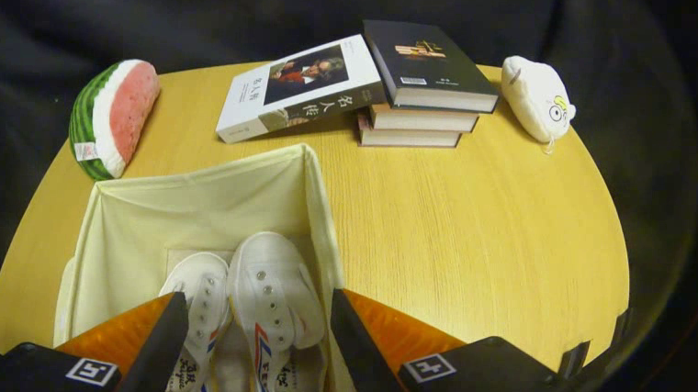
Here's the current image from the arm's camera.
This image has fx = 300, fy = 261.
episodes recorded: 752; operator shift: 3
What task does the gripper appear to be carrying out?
Handling shoes in a storage box
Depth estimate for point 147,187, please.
20.3 cm
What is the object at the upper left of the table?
It is a plush toy shaped like a watermelon slice.
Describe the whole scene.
A rounded, light wooden table stands against a dark background, with an open cream box holding a pair of white shoes at the lower left. Books are piled near the back, with a plush watermelon slice to their left and a white plush toy to their right. Two black and orange gripper fingers reach in from the bottom edge.
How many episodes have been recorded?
752 episodes
